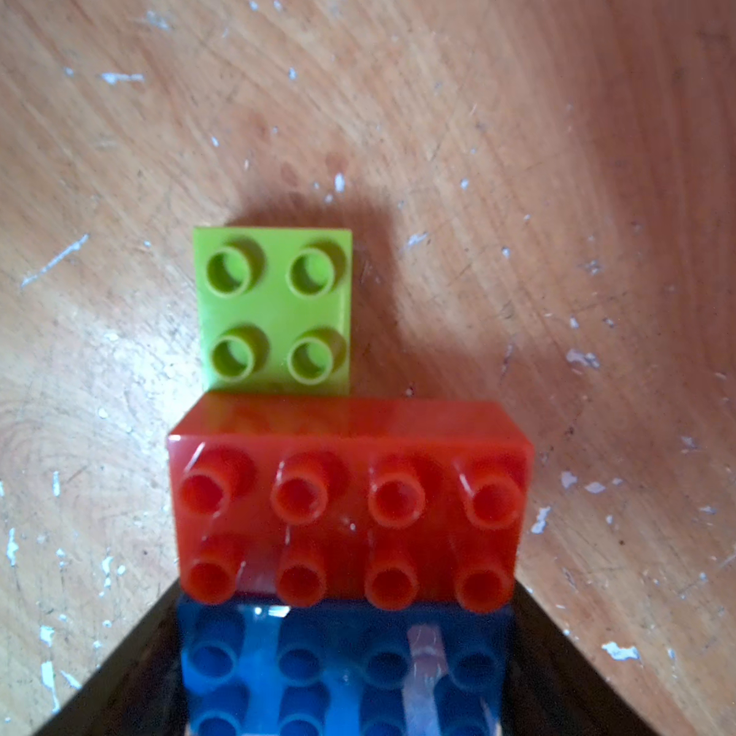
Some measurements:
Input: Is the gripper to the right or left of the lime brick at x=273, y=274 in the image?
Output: right
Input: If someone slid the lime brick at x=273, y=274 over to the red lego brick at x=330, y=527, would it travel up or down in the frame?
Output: down
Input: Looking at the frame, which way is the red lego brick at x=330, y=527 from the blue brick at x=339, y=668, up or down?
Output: up
